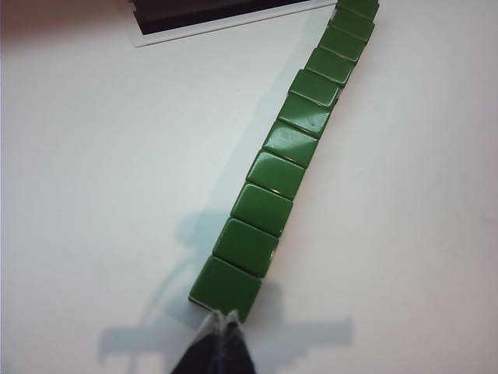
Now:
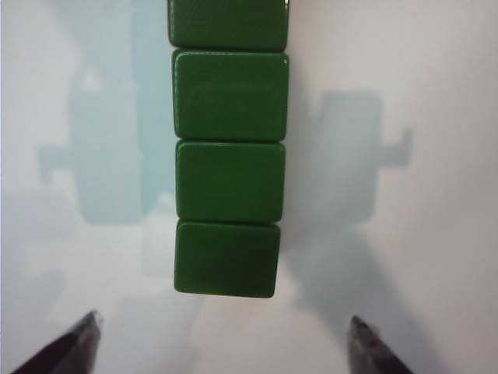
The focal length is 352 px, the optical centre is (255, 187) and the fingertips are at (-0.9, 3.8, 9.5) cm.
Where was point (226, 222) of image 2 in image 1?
[234, 266]
